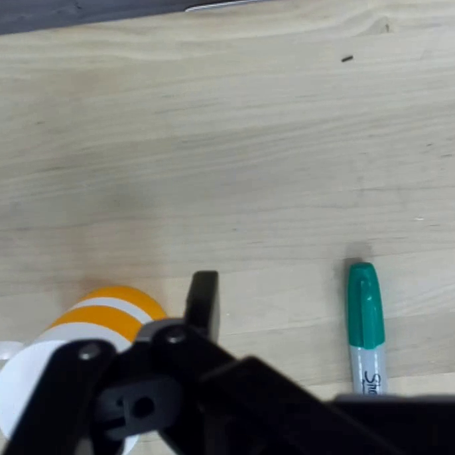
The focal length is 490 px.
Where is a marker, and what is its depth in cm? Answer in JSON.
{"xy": [365, 316], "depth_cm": 29.2}
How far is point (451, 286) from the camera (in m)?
0.30
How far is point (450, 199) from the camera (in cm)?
29.0
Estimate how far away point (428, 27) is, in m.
0.27
